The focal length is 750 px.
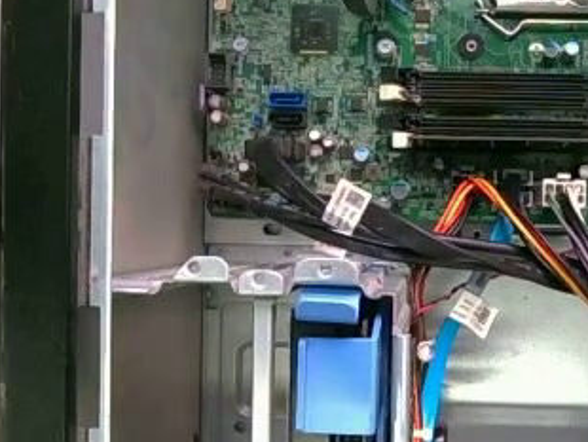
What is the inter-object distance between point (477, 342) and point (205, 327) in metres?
0.130

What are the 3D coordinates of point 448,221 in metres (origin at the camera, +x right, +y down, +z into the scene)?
(0.062, 0.000, 0.296)

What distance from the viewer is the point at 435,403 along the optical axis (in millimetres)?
290

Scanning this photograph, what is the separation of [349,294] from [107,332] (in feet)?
0.211

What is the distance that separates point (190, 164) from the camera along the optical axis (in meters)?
0.341

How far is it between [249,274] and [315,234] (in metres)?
0.084

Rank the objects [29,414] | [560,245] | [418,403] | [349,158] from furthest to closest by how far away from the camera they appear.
1. [349,158]
2. [560,245]
3. [418,403]
4. [29,414]

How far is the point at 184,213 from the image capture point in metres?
0.333

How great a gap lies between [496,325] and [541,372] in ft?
0.104

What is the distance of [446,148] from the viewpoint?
0.331 meters

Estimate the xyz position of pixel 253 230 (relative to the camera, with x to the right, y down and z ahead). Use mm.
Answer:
(-18, 5, 363)

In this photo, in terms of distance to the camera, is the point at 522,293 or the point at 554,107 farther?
the point at 522,293

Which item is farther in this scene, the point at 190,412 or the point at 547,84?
the point at 190,412

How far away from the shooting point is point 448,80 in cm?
32.9

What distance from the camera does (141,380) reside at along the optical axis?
0.944ft

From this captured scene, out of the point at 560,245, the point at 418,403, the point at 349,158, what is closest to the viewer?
the point at 418,403

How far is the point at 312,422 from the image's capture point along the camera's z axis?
204mm

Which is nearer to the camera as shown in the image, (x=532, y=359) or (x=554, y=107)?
(x=554, y=107)

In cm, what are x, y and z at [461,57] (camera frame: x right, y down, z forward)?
(7.6, -7.4, 33.6)

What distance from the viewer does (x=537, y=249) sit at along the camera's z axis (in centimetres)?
28.0

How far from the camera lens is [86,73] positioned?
8.03 inches

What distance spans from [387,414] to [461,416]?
15.3 centimetres

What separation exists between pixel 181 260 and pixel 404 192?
10.1 cm
